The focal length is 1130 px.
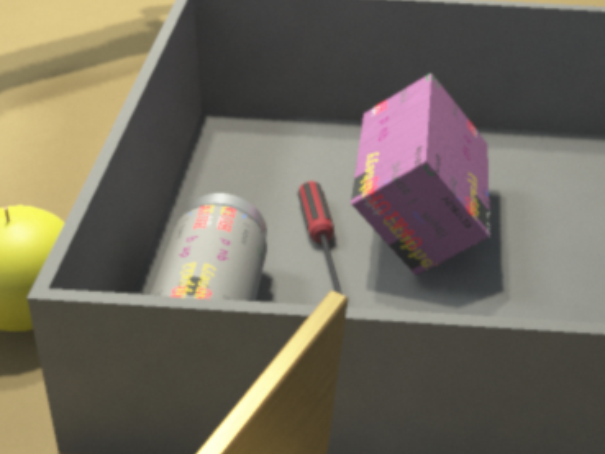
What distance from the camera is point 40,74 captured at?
1.058 meters

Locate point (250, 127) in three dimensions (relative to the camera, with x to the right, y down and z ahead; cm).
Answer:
(-4.5, -8.6, 97.6)

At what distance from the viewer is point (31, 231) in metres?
0.740

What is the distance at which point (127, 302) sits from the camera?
613 mm

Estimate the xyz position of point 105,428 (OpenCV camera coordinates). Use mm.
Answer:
(-113, 117, 672)

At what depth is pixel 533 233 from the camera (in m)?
0.849

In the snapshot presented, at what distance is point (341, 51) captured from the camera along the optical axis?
945mm

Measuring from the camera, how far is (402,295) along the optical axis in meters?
0.793

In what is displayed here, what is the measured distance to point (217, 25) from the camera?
945 mm

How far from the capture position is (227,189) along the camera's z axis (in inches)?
35.48
